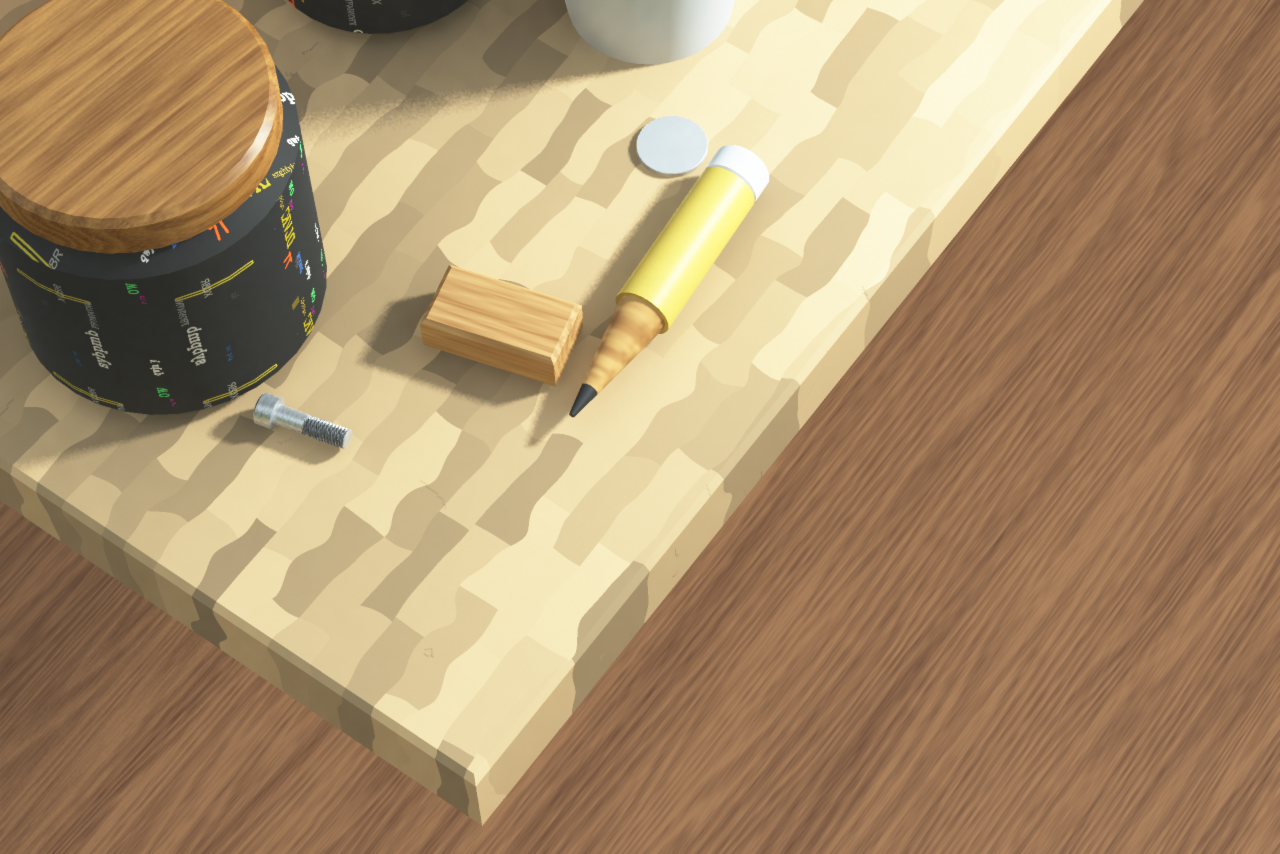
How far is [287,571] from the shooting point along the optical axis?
32.62 inches

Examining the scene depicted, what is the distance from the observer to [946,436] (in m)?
1.655

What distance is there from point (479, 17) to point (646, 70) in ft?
0.181

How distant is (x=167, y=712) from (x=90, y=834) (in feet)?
0.250

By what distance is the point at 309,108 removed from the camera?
0.909 metres

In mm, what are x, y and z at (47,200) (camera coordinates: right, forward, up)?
(-152, 778, 58)

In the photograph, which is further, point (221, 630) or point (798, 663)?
point (798, 663)

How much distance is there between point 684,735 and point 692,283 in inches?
28.89

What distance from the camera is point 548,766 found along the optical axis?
1.559 m

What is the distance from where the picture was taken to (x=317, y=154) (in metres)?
0.900

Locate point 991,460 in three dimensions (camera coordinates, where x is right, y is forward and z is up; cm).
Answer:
(19.1, 164.7, -1.8)

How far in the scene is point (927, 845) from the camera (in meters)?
1.533

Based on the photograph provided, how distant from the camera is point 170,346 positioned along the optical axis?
0.819 metres

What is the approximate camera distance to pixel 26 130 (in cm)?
79.0

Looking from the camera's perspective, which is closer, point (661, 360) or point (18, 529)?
point (661, 360)

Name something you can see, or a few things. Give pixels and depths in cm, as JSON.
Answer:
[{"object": "coin", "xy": [671, 146], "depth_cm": 89.6}, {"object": "bolt", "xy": [298, 421], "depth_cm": 84.4}]

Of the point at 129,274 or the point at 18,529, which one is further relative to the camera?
the point at 18,529

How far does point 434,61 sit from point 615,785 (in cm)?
70.2
